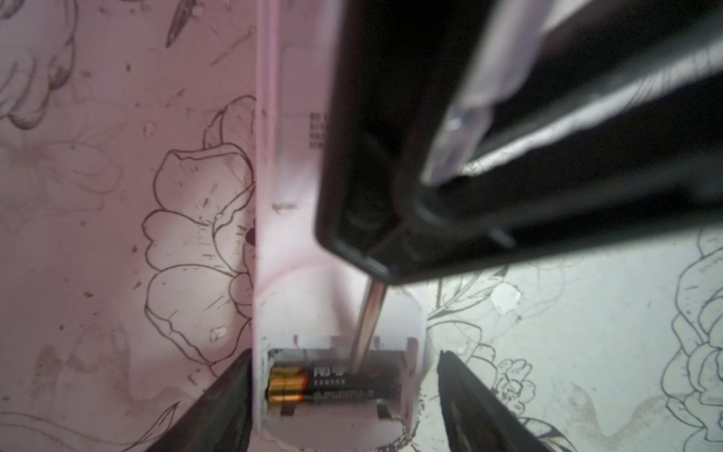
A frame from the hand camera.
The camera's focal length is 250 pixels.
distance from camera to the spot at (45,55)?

about 3.2 inches

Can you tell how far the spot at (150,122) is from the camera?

about 3.4 inches

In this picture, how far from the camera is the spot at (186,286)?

about 3.6 inches

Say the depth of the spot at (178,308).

about 3.7 inches

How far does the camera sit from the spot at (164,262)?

about 3.6 inches

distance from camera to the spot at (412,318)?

about 3.2 inches

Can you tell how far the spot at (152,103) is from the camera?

about 3.4 inches

